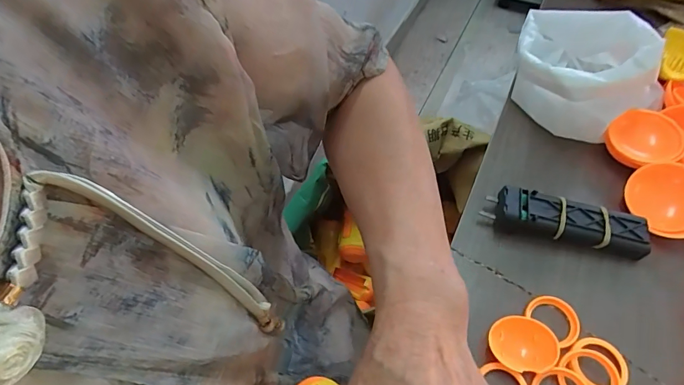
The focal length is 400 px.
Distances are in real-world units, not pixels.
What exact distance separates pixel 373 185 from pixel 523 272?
147 millimetres

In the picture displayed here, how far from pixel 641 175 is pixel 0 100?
40.4cm

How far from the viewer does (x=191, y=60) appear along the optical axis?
19.4 cm

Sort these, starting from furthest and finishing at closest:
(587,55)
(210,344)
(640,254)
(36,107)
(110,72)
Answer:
(587,55)
(640,254)
(210,344)
(110,72)
(36,107)

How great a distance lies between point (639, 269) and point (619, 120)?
12.8cm

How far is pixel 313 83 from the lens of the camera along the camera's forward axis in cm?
24.0

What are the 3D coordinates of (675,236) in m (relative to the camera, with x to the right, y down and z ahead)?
(0.255, 0.034, 0.306)

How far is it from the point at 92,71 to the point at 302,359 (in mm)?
255

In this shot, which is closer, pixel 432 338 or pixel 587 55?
pixel 432 338

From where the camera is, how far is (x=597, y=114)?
1.108 ft

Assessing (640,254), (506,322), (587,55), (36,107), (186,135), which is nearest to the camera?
(36,107)

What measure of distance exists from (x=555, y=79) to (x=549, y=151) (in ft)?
0.203

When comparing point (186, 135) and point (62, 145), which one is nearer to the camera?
point (62, 145)

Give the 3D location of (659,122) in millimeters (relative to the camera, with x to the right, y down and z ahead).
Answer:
(274, -60, 344)

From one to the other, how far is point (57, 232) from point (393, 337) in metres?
0.157

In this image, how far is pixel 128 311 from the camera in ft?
0.547

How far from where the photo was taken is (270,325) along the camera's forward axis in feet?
0.852

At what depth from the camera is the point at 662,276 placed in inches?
11.78

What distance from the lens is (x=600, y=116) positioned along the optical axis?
33.9 centimetres

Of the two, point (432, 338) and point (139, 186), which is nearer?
point (139, 186)

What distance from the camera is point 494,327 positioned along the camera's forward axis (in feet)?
0.896

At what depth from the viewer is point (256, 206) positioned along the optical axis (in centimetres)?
28.9

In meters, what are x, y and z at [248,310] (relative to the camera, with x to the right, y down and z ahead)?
(-0.054, 0.068, 0.231)
